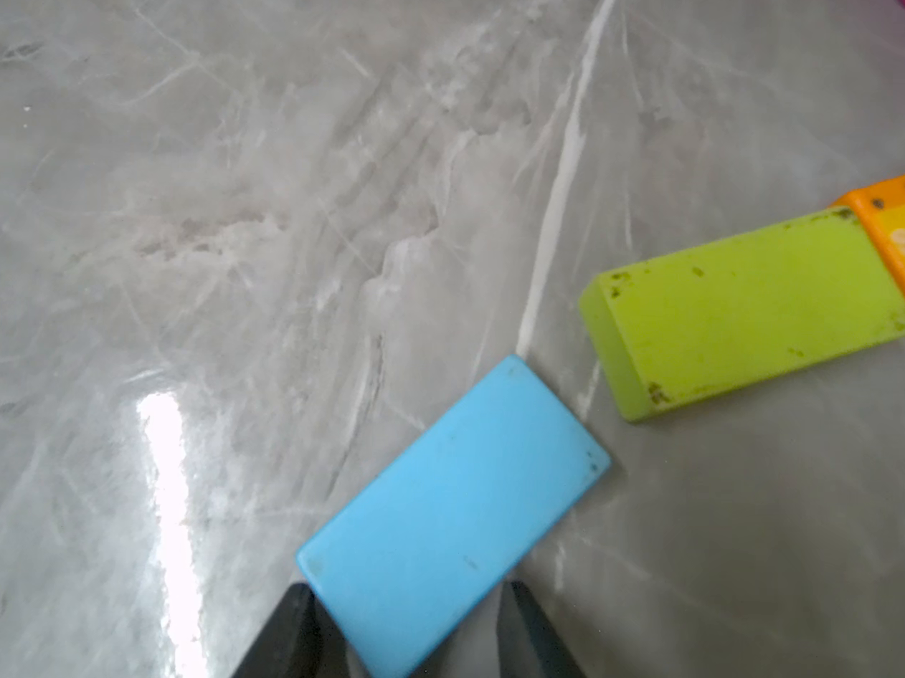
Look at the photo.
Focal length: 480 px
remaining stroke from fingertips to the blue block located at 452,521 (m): 0.006
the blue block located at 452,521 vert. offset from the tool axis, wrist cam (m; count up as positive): 0.016
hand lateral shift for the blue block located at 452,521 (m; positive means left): -0.008
